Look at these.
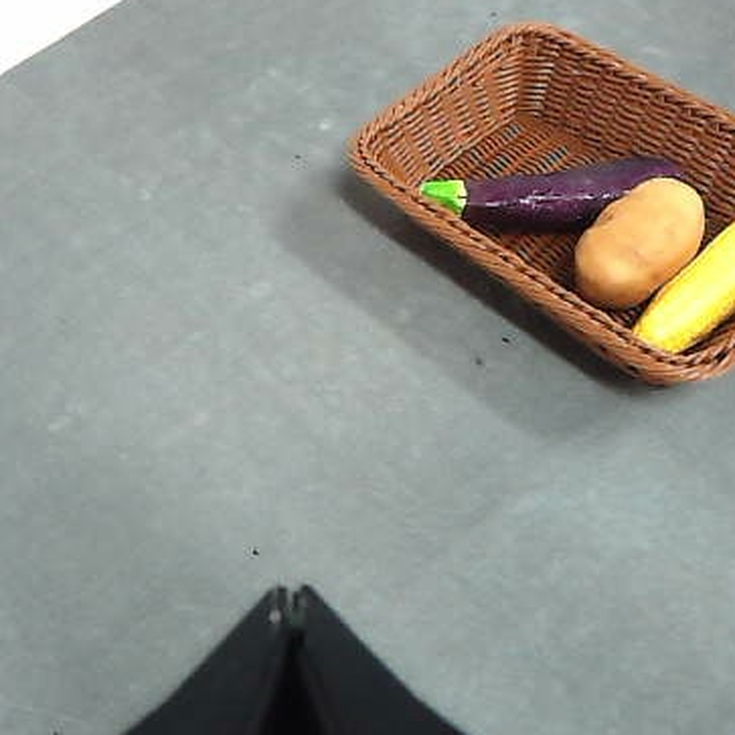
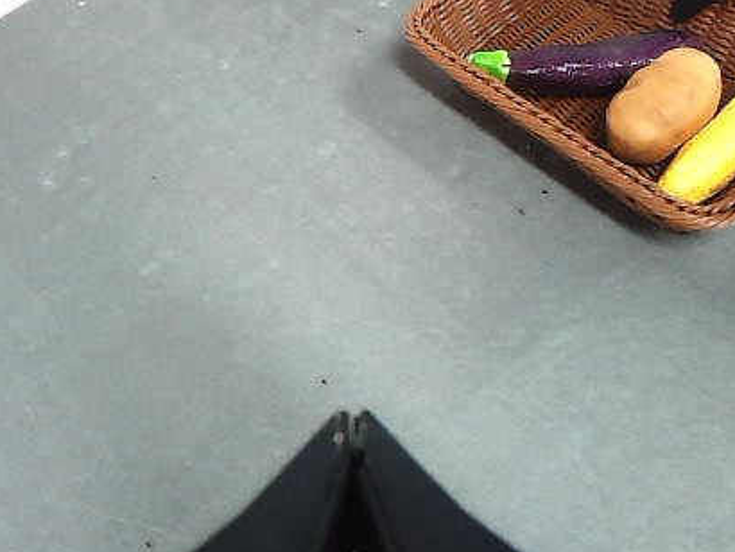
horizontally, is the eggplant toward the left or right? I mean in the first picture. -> Right
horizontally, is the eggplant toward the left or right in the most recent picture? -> Right
